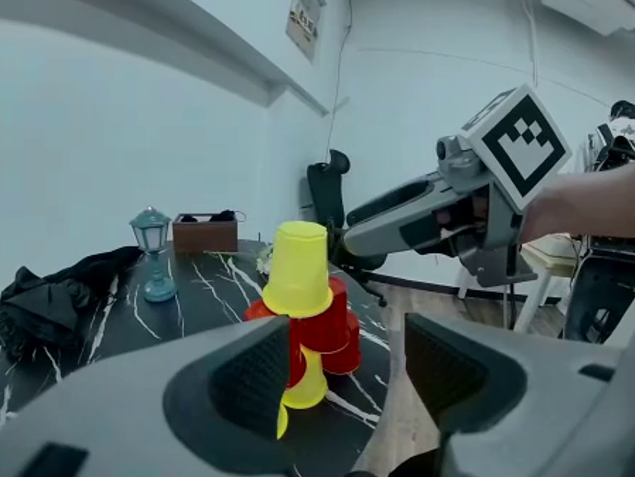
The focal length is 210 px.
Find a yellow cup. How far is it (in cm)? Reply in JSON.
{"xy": [299, 290], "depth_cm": 18.7}
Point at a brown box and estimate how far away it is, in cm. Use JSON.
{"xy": [194, 238], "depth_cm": 57.3}
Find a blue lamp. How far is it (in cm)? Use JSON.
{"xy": [150, 225], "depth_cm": 31.6}
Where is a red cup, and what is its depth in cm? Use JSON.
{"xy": [345, 361], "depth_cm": 27.7}
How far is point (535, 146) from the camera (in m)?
0.113
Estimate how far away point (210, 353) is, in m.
0.049
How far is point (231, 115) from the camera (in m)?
0.892
